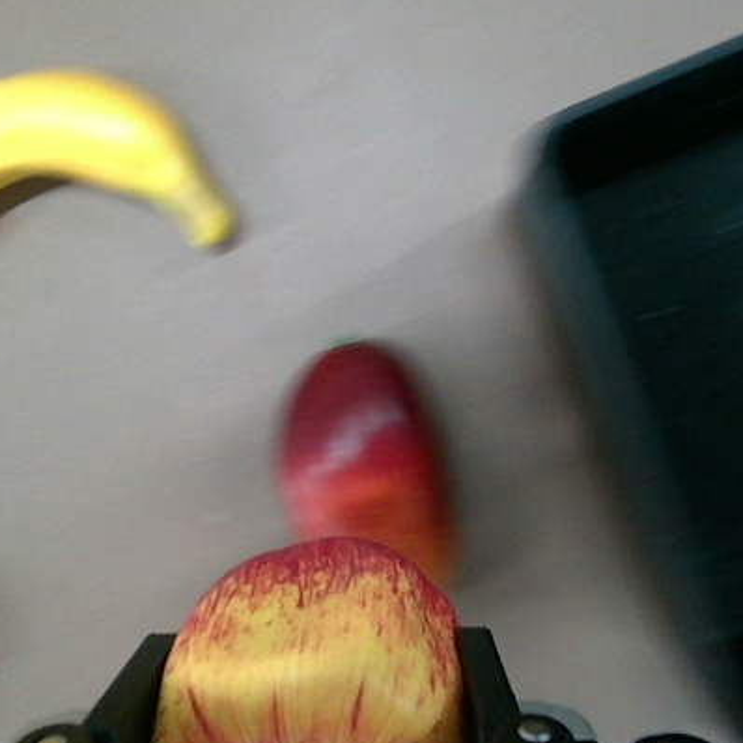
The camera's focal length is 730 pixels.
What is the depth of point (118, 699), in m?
0.129
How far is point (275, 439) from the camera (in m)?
0.311
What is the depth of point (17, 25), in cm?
28.8
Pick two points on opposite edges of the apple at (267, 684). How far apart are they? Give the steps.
Actual size ≈ 5.3 cm
Edges: (161, 684), (460, 684)
Apparent size = 460 - 161 = 299 px
